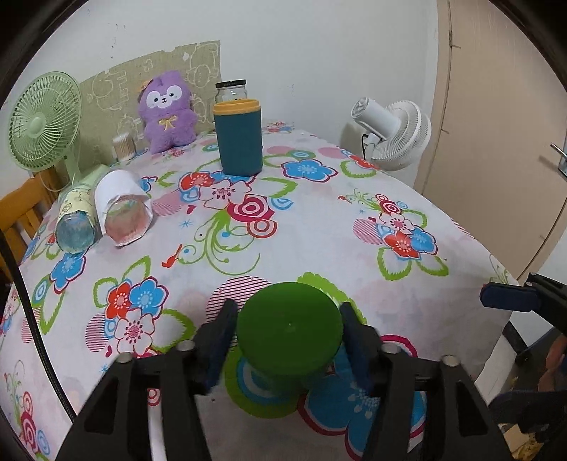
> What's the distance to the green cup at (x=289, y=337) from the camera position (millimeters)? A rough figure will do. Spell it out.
ninety millimetres
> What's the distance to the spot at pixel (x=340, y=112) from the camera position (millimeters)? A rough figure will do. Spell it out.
six hundred ninety-five millimetres
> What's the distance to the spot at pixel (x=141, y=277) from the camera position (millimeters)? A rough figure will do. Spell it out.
one hundred sixty-eight millimetres
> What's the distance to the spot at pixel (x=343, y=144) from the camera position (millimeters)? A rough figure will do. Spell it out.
seven hundred ninety-eight millimetres
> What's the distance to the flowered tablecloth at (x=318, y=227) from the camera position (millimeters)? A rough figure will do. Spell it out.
two hundred thirteen millimetres
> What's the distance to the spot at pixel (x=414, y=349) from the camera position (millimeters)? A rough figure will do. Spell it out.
one hundred twenty-one millimetres
